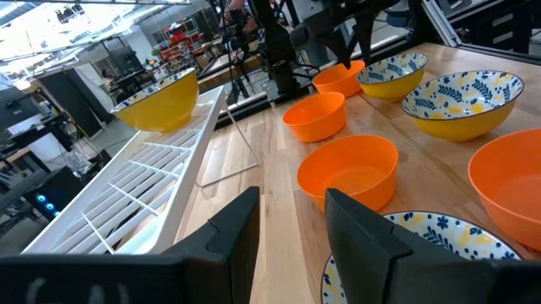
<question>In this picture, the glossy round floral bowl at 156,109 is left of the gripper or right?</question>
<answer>My answer: left.</answer>
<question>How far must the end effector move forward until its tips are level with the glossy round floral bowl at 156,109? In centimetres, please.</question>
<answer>Something like 21.2 centimetres.</answer>
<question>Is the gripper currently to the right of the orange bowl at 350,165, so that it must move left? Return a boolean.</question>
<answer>False</answer>
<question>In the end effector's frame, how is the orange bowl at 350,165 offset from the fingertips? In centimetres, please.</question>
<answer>Go 9.8 centimetres to the right, 9.1 centimetres down and 25.9 centimetres forward.</answer>
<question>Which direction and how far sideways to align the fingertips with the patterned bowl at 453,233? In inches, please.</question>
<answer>Maybe 4.9 inches to the right.</answer>
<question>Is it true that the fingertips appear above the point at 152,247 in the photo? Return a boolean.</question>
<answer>True.</answer>
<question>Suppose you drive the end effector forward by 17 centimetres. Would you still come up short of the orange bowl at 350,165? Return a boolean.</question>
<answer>True</answer>
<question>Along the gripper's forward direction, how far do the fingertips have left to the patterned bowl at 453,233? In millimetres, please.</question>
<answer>The patterned bowl at 453,233: 74 millimetres.</answer>
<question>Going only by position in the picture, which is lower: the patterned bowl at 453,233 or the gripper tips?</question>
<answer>In the picture, the patterned bowl at 453,233 appears lower than the gripper tips.</answer>
